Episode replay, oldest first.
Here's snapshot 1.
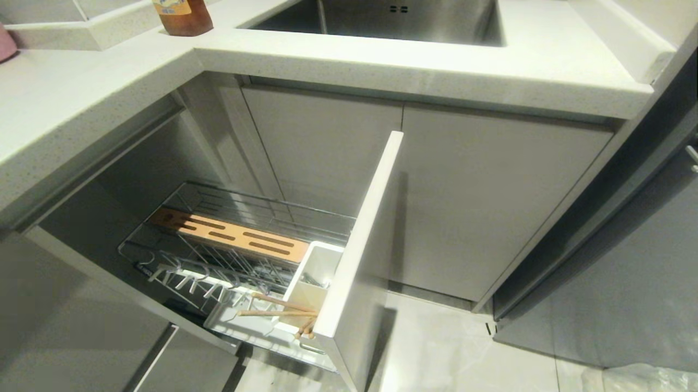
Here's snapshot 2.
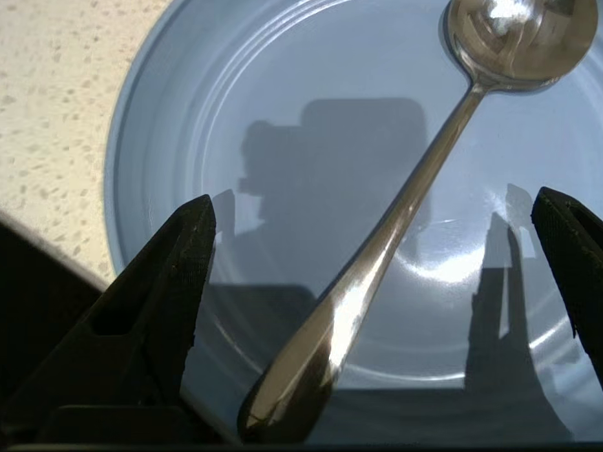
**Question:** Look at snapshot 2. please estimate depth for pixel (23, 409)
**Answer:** Roughly 6.2 cm

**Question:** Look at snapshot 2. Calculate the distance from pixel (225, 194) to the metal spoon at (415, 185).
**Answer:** Roughly 6.6 cm

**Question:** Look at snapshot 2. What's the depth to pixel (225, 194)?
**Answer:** Roughly 15.1 cm

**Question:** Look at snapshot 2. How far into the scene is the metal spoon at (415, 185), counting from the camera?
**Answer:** Roughly 14.0 cm

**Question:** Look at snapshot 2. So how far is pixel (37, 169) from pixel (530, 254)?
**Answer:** Roughly 18.4 cm

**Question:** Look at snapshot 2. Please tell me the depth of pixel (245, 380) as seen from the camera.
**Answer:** Roughly 13.1 cm

